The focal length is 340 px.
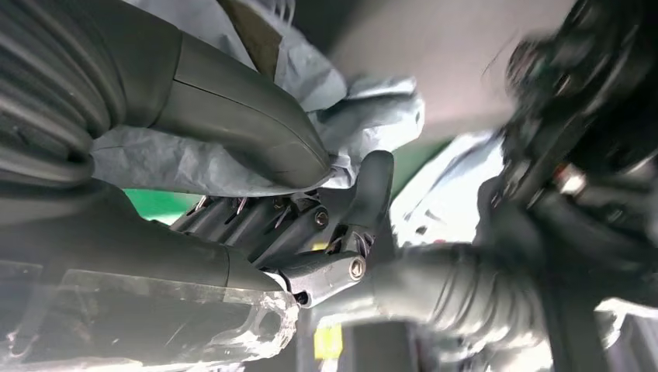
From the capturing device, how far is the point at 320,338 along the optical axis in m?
0.29
